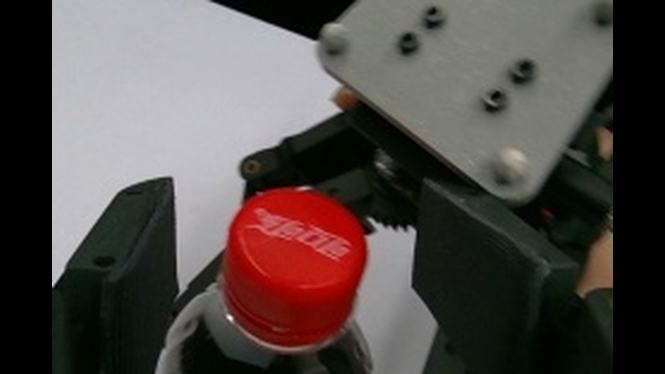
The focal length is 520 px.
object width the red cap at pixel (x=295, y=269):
1.1 inches.
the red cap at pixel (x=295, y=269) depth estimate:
4.2 inches.
